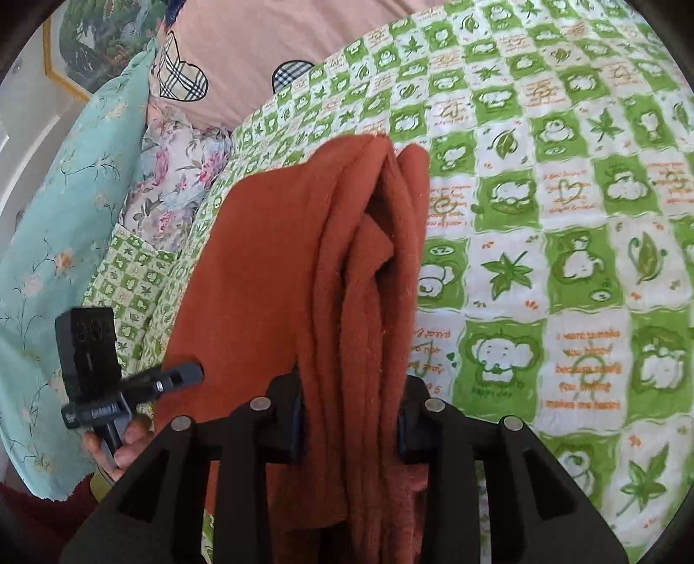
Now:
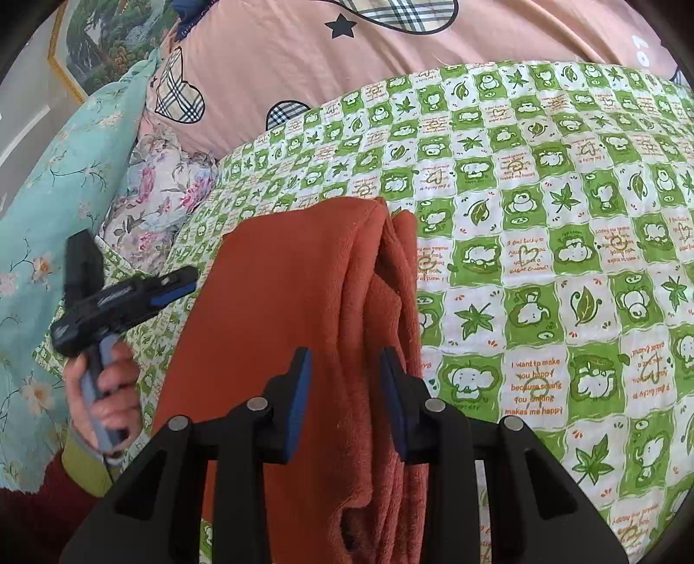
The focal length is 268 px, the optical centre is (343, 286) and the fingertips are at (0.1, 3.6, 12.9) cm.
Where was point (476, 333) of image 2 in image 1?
[509, 291]
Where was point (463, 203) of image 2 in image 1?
[486, 135]
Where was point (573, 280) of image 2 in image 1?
[629, 222]
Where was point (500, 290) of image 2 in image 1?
[539, 235]
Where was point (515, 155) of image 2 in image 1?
[540, 81]
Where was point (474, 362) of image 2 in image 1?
[507, 331]
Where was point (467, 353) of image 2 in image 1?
[498, 318]
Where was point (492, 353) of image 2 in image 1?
[531, 318]
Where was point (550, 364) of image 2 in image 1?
[607, 337]
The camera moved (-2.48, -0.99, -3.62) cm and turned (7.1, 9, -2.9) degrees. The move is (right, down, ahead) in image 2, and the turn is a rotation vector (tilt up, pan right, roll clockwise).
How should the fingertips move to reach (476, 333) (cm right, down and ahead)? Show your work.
Same point in image 1: (509, 291)
Lens distortion: too large to triangulate
Depth by eye ≈ 15.5 cm
Right of the camera ≈ 8.5 cm
Down from the camera ≈ 3.0 cm
Offset = (right, down, depth) - fingertips = (8.5, 3.0, 15.5) - (0.1, 3.6, 12.9) = (8.4, -0.6, 2.6) cm
Between the fingers? no
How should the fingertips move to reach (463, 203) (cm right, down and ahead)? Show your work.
Same point in image 1: (486, 135)
Lens distortion: too large to triangulate
Depth by eye ≈ 21.1 cm
Right of the camera ≈ 10.6 cm
Down from the camera ≈ -7.3 cm
Offset = (right, down, depth) - fingertips = (10.6, -7.3, 21.1) - (0.1, 3.6, 12.9) = (10.5, -10.9, 8.2) cm
Between the fingers? no
